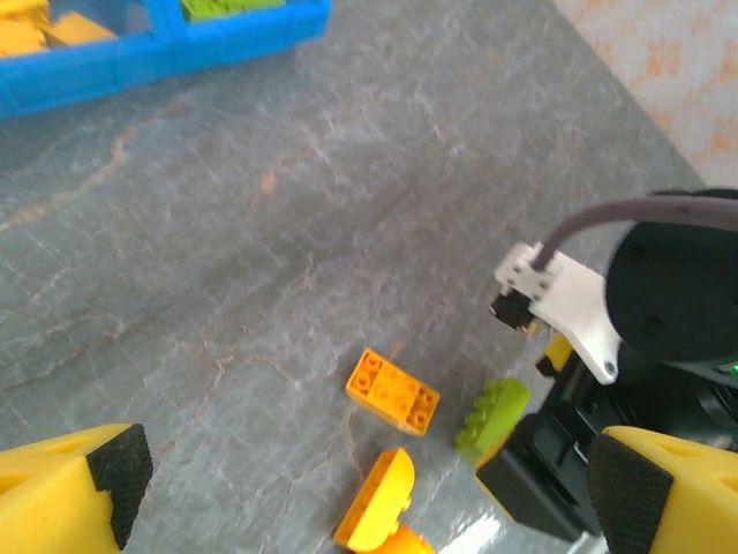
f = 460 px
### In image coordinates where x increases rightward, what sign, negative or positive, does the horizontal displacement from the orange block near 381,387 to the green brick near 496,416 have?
positive

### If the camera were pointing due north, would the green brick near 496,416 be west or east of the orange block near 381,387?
east

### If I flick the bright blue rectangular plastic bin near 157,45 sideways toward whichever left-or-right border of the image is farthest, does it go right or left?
right

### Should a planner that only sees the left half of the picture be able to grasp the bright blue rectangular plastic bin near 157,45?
yes

